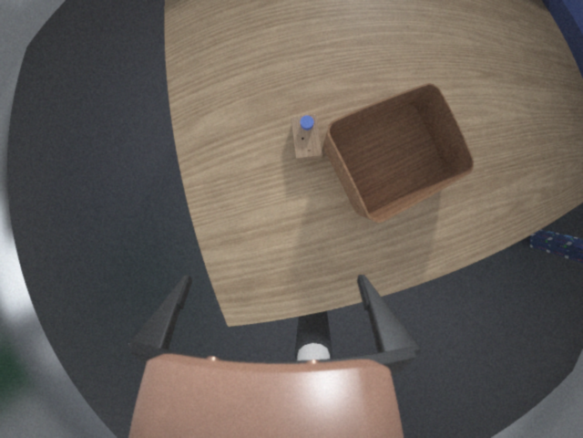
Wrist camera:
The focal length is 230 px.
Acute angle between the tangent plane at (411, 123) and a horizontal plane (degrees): 0
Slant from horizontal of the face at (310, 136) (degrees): 0
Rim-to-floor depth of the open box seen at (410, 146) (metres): 0.107
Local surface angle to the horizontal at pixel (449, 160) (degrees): 90
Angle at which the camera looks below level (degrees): 82
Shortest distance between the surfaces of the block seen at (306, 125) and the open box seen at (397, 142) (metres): 0.007
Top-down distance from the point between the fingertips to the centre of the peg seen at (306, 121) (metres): 0.180
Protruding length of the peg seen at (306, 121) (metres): 0.017
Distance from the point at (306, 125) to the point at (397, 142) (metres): 0.197
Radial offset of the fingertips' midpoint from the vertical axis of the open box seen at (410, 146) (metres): 0.225
